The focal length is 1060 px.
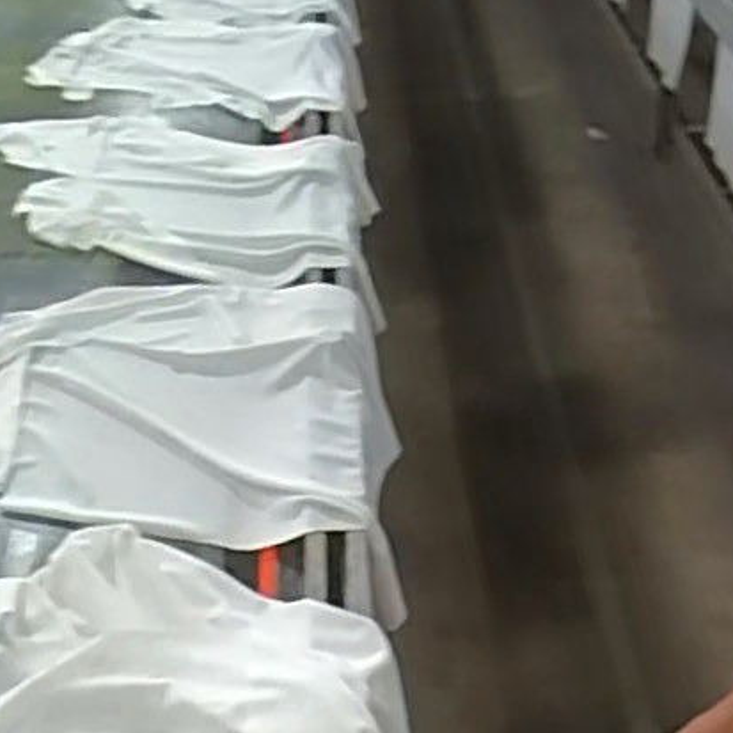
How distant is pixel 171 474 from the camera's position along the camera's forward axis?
3.245 ft

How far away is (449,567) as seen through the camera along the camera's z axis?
1.840 metres

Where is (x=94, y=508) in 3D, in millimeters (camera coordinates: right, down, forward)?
(-241, 126, 965)

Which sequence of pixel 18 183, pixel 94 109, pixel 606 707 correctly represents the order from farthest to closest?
pixel 606 707
pixel 94 109
pixel 18 183

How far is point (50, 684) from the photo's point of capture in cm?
80.6

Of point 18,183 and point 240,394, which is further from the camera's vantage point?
point 18,183

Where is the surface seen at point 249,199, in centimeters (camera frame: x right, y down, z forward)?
(-14.7, -21.1, 133.9)

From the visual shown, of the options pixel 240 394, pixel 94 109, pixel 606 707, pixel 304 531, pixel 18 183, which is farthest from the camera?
pixel 606 707

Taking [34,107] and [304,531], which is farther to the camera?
[34,107]

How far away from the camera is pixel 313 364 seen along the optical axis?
1.060 meters

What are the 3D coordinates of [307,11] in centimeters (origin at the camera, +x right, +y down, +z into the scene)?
(-9.8, -59.7, 177.2)

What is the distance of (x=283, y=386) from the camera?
3.483 feet

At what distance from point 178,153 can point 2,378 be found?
479mm

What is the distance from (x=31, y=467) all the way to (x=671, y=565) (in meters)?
1.285

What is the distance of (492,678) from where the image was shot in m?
1.729

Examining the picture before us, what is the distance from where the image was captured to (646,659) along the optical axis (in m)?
1.786

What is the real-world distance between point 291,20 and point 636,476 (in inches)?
41.08

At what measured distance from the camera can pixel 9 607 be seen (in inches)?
33.36

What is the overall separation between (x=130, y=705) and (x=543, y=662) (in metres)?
1.105

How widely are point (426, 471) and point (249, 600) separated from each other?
1.269 meters

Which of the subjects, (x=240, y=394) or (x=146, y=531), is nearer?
(x=146, y=531)

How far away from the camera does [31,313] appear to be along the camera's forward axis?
1.162m

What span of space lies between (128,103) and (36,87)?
0.146 metres
